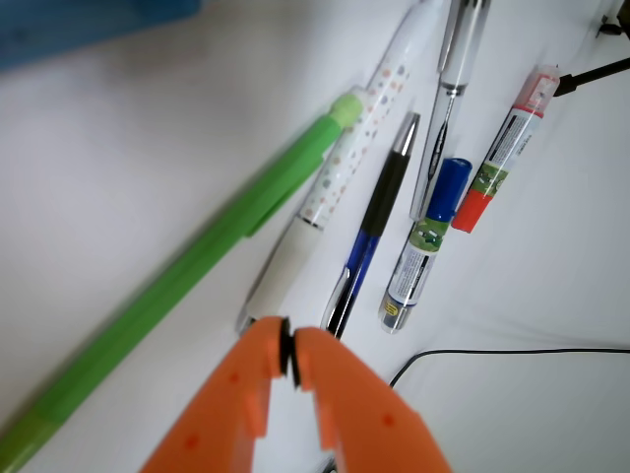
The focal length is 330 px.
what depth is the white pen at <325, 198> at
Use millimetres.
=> 113
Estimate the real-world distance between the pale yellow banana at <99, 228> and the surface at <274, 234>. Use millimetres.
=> no pale yellow banana in this image
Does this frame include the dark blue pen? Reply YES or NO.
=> YES
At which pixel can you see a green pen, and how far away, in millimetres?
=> <198, 256>, 88 millimetres
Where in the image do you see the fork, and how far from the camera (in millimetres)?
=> can't see any fork
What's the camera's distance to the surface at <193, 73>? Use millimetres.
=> 69
